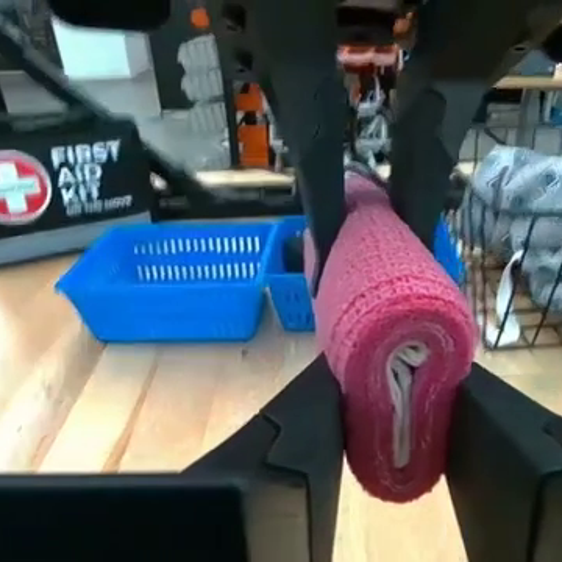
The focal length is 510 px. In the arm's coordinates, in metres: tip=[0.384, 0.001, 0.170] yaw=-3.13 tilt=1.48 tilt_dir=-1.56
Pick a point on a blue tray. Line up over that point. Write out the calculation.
Blue tray: pixel (180, 286)
Where the gripper would land: (387, 370)
Offset right in the image ≈ -0.125 m
Offset up in the image ≈ 0.229 m
Image right, in the arm's axes = (cos(yaw), sin(yaw)) = (cos(-3.13), sin(-3.13)) = (-1.000, -0.012)
Image up, in the arm's axes = (-sin(yaw), cos(yaw)) = (0.012, -1.000)
Move = offset right × image right + offset up × image up = -0.125 × (-1.000, -0.012) + 0.229 × (0.012, -1.000) = (0.128, -0.228) m
Target = tip + move = (0.384, 0.001) + (0.128, -0.228) = (0.512, -0.227) m
Distance to move = √(0.128² + (-0.228)²) = 0.261 m
Already lined up (within 0.02 m)? 0.261 ≥ 0.02, so no
